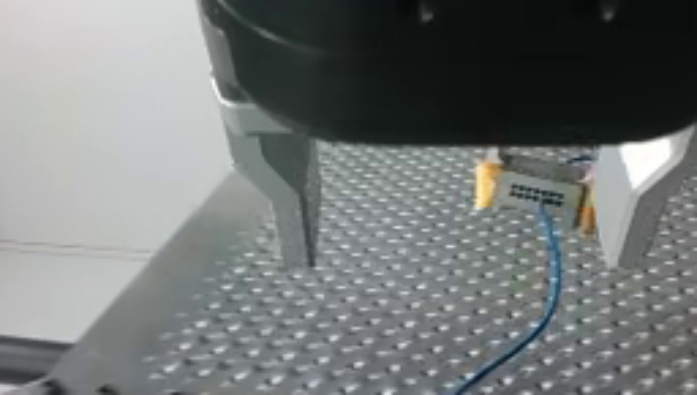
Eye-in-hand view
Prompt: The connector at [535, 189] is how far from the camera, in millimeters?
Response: Approximately 422 mm

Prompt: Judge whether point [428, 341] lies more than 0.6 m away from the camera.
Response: Nope

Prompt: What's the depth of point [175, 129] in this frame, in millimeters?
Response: Approximately 1697 mm

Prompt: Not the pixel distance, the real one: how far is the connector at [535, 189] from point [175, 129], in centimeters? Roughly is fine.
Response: Approximately 136 cm

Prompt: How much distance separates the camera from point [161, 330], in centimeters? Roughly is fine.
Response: Approximately 48 cm

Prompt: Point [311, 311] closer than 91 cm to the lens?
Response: Yep

